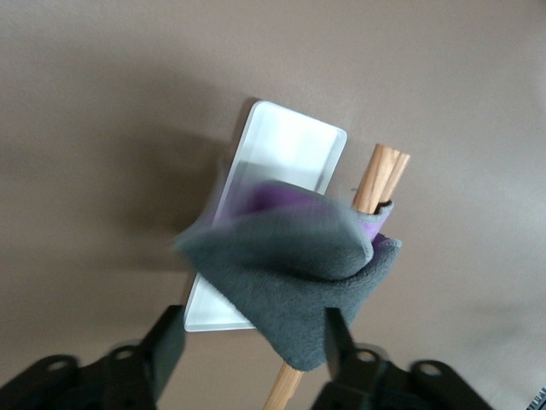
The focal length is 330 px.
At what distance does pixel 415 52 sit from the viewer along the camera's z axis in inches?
13.27

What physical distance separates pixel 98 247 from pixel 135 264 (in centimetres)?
3.5

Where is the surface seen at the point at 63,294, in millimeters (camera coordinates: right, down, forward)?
(-175, 71, 271)

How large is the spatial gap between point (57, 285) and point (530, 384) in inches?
63.41

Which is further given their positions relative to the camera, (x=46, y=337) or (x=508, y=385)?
(x=508, y=385)

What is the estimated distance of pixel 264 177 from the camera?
31.2 cm

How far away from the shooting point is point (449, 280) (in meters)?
0.580

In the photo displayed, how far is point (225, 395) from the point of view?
0.422 metres

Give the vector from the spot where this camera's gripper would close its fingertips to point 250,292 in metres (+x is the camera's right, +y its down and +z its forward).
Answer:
(-0.006, -0.007, 0.055)

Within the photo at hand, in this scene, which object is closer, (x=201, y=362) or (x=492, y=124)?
(x=201, y=362)

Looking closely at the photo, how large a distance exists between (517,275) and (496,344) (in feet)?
0.827

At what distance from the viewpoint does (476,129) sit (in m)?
0.437

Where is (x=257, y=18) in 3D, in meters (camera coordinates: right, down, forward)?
(-0.014, -0.146, 0.252)

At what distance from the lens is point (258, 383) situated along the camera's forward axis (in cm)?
44.4

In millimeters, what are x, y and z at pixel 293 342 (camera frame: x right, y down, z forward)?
(12, 91, 224)

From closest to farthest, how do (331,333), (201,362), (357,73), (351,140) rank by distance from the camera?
1. (331,333)
2. (357,73)
3. (351,140)
4. (201,362)

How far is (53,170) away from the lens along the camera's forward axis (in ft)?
0.758

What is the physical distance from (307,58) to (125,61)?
0.480 feet

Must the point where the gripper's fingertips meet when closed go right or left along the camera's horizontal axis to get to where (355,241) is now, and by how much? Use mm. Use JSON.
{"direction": "right", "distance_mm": 60}

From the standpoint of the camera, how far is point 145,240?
0.937 ft

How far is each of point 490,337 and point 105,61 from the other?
3.210 feet

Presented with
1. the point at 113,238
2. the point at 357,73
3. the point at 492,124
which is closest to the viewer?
the point at 113,238

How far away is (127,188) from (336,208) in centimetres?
16.4

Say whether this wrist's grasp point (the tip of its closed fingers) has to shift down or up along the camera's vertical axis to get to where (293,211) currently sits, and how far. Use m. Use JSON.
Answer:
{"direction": "up", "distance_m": 0.060}

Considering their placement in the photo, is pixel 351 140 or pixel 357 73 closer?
pixel 357 73

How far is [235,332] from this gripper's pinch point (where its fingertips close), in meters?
0.237

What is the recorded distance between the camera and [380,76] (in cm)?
32.8
